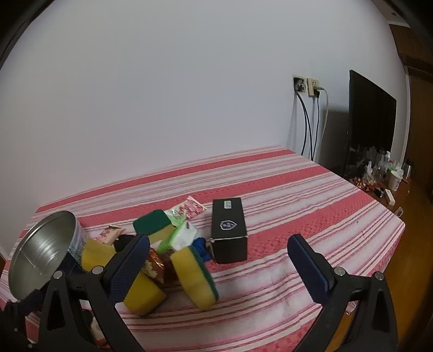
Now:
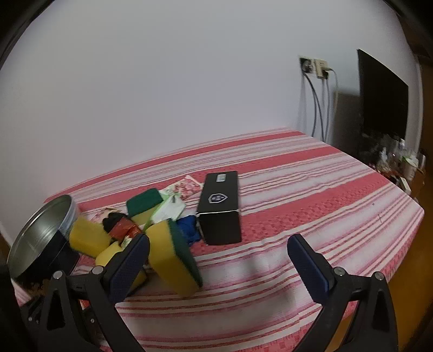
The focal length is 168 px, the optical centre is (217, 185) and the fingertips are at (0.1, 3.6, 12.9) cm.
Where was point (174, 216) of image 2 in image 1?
[189, 241]
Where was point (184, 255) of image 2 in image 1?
[204, 273]
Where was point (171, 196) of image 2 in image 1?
[185, 222]
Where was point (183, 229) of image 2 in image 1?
[197, 251]
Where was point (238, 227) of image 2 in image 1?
[245, 248]
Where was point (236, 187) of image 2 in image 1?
[242, 215]
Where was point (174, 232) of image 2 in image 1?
[195, 255]
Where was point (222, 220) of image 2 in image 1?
[231, 242]
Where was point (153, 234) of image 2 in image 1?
[178, 259]
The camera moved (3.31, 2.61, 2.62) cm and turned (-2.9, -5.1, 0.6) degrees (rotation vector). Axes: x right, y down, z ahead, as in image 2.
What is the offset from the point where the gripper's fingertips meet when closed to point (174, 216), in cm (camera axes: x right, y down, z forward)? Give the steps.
Same point in image 1: (189, 241)
Lens distortion: small
With the camera's turn undone = (189, 241) rotated by (2.9, 5.1, -0.6) degrees = (205, 231)
Disparity in x = 205 - 174 = 31 px
Pixels from centre = 205 - 217 = -12 px
Depth = (focal length * move right - pixels from centre * move ahead) / disparity = (168 * 3.31 - (-12) * 2.62) / 31 = (556.08 - (-31.44)) / 31 = 587.52 / 31 = 19.0 cm
Right of the camera ≈ -5.1 cm
Down from the camera ≈ 3.6 cm
From the fingertips = (right, down, depth) - fingertips = (-5.1, 3.6, 19.0) - (0.1, 3.6, 12.9) = (-5.2, 0.0, 6.1) cm
Between the fingers? no
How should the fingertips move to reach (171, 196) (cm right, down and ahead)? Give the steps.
Same point in image 1: (185, 222)
Lens distortion: small
With the camera's turn undone = (185, 222) rotated by (2.9, 5.1, -0.6) degrees = (201, 213)
Disparity in x = 201 - 171 = 30 px
Pixels from centre = 201 - 217 = -16 px
Depth = (focal length * move right - pixels from centre * move ahead) / disparity = (168 * 3.31 - (-16) * 2.62) / 30 = (556.08 - (-41.92)) / 30 = 598 / 30 = 19.9 cm
Right of the camera ≈ -5.6 cm
Down from the camera ≈ 1.4 cm
From the fingertips = (right, down, depth) - fingertips = (-5.6, 1.4, 19.9) - (0.1, 3.6, 12.9) = (-5.7, -2.2, 7.0) cm
Between the fingers? no
